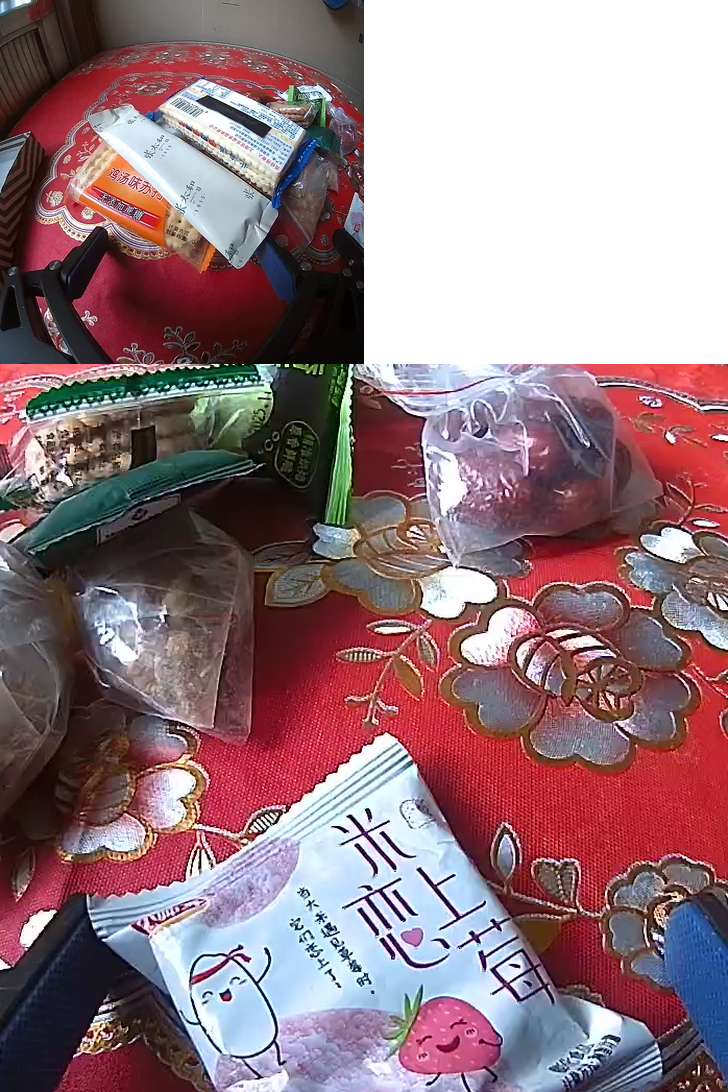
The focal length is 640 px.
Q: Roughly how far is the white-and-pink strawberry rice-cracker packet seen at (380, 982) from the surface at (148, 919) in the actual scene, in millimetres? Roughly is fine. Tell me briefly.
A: Best guess: 38 millimeters.
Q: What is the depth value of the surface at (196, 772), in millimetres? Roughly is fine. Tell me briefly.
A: The depth is 138 millimeters.
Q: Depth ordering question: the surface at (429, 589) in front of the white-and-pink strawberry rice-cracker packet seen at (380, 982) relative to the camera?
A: no
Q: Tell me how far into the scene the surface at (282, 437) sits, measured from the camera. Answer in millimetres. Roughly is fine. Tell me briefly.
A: 172 millimeters from the camera.
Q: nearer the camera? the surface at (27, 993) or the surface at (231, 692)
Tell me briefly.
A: Going with the surface at (27, 993).
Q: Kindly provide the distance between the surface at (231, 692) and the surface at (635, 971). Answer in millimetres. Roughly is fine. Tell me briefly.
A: roughly 101 millimeters
